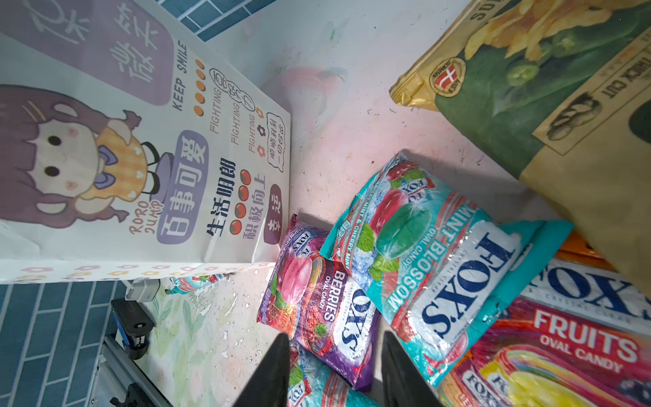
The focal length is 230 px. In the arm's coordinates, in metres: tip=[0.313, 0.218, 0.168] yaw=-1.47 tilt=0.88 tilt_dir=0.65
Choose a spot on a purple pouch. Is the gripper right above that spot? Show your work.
Purple pouch: at (327, 309)
Going straight down, the gripper lands at: (398, 312)
Offset right in the picture ≈ -0.082 m
Offset up in the picture ≈ -0.006 m
Picture right, in the arm's axes = (cos(yaw), sin(yaw)) = (cos(-1.47), sin(-1.47)) = (0.101, -0.995)
Picture up, in the arm's axes = (-sin(yaw), cos(yaw)) = (0.995, 0.101)
Move = offset right × picture right + offset up × picture up = -0.082 × (0.101, -0.995) + (-0.006) × (0.995, 0.101) = (-0.014, 0.081) m
Goal = tip + move = (0.313, 0.218) + (-0.014, 0.081) = (0.299, 0.299) m
Length of the move = √((-0.014)² + 0.081²) = 0.082 m
Lined up (within 0.02 m)? 0.082 ≥ 0.02, so no
